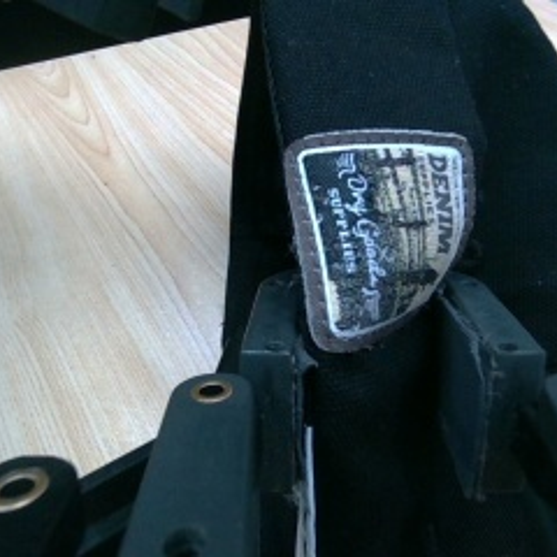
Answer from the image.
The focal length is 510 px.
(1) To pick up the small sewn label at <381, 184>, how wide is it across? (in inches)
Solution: approximately 1.2 inches
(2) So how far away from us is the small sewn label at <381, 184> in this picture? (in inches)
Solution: approximately 3.4 inches
